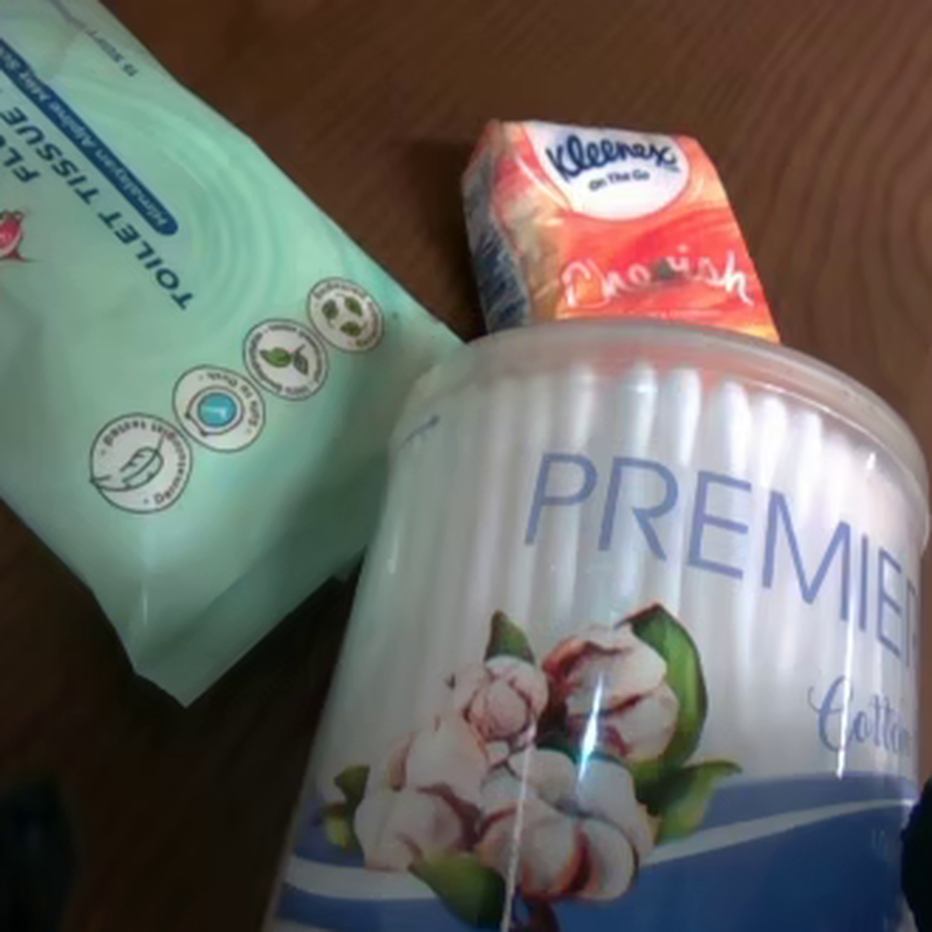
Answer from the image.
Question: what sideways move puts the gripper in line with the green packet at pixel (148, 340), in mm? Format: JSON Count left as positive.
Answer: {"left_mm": 49}

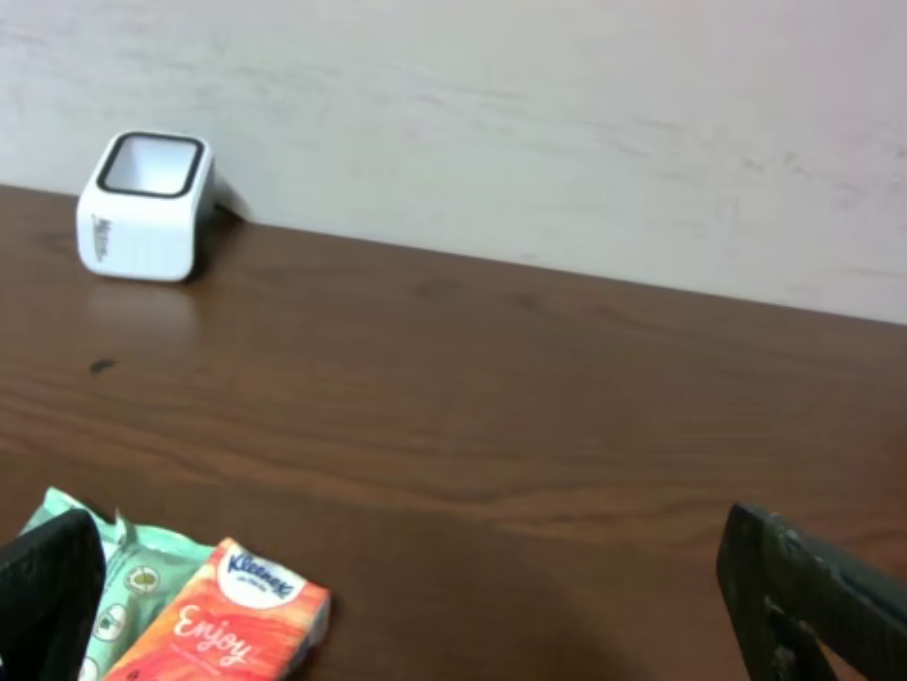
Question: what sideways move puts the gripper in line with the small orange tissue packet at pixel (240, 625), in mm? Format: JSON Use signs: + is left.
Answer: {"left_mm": 57}

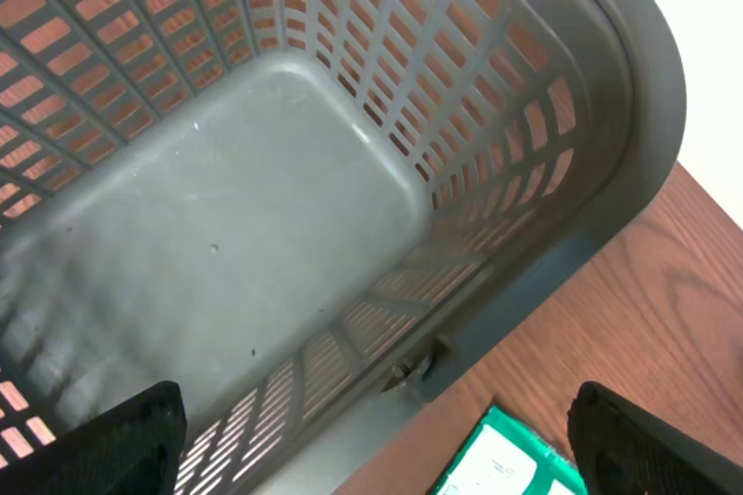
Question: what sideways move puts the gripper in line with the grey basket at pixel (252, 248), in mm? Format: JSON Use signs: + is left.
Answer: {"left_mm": 112}

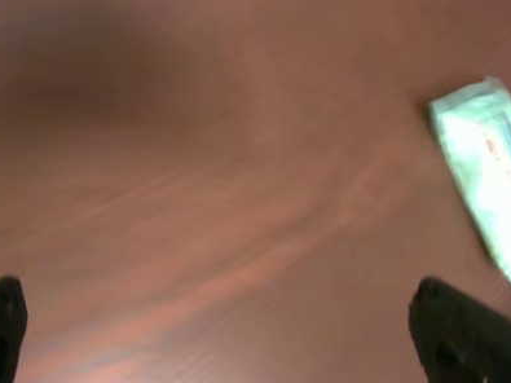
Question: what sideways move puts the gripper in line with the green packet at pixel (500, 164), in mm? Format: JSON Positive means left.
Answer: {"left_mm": -200}

